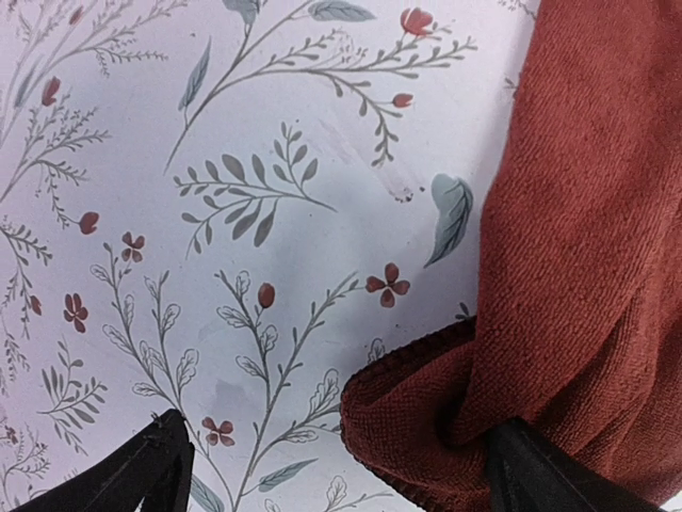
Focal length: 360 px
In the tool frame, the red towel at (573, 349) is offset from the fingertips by 0.06 m to the right, 0.03 m up and 0.00 m back.
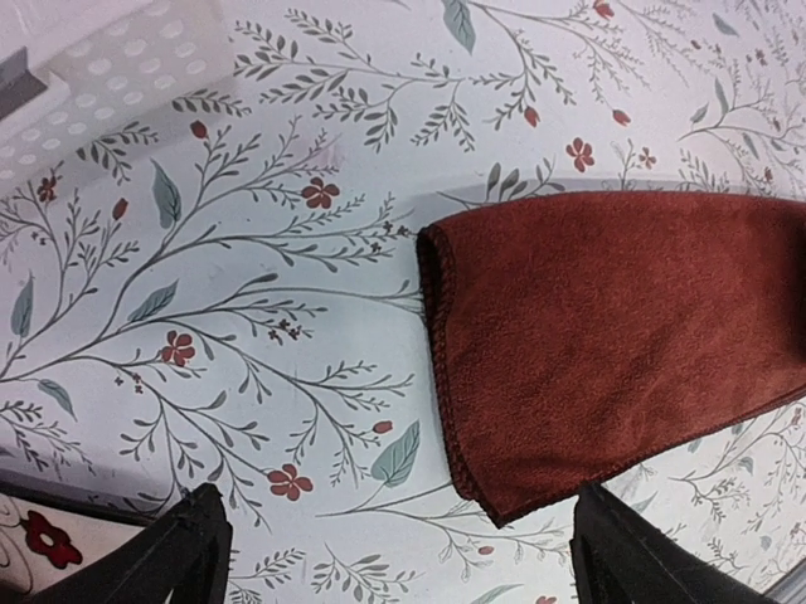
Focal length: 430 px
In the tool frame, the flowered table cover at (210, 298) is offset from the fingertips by 0.08 m to the left, 0.01 m up and 0.09 m forward.
